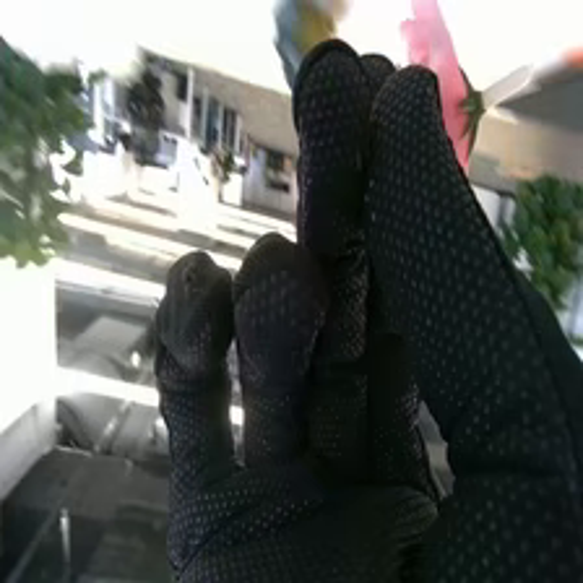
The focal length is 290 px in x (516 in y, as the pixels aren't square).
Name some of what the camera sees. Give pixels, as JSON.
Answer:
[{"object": "pink flower", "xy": [441, 58]}]

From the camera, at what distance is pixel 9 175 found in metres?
2.146
